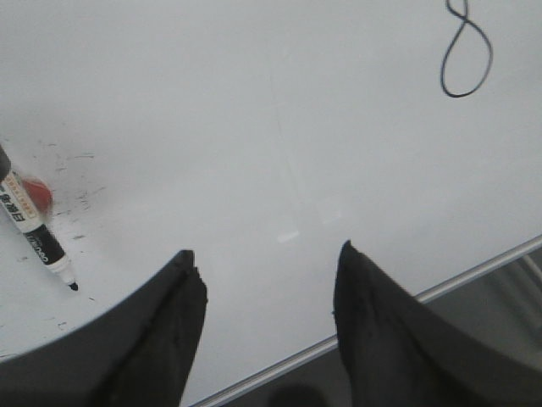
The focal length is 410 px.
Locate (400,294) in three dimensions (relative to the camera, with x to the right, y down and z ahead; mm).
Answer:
(29, 25, 94)

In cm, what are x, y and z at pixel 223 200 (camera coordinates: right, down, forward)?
(-4.0, 1.3, 34.4)

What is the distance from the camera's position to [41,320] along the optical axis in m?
0.326

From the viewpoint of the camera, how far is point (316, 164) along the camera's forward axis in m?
0.362

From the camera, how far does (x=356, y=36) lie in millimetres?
331

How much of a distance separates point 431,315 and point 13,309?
33.0 cm

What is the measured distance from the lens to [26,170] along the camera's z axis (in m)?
0.282

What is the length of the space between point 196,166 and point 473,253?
1.106 ft

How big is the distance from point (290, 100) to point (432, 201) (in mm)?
194

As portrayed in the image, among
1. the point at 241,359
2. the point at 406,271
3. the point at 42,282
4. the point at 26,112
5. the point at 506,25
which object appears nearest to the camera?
the point at 26,112

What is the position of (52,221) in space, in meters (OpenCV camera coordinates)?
(-0.158, 0.027, 0.301)

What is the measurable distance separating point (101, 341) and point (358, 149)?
32.4cm

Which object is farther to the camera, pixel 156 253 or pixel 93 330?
pixel 156 253

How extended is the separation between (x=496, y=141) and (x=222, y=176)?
28.2 cm

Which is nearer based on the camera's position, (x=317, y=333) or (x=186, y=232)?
(x=186, y=232)

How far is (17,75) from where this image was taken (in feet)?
0.853

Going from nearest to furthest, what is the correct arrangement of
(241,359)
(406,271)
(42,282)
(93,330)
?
(93,330) < (42,282) < (241,359) < (406,271)

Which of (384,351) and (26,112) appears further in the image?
(26,112)

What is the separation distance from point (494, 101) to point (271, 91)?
22.6cm

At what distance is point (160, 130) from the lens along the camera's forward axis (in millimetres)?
304

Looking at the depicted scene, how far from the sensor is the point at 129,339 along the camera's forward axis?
7.3cm

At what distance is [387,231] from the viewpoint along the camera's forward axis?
16.51 inches

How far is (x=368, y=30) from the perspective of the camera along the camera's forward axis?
0.333 m
